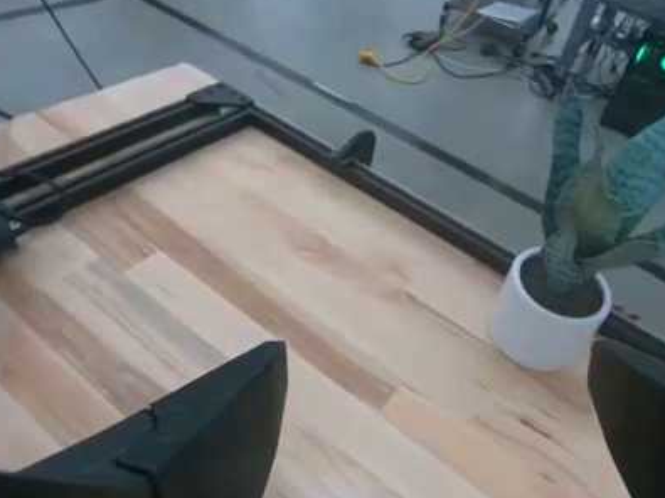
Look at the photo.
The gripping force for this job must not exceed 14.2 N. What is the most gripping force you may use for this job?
You may use at most 14.2 N of gripping force.
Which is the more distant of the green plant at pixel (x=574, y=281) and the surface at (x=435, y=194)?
surface at (x=435, y=194)
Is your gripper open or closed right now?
Your gripper is open.
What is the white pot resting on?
The wooden tabletop.
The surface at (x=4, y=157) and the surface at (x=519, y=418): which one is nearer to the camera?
surface at (x=519, y=418)
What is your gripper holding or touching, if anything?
Your gripper isn't holding anything.
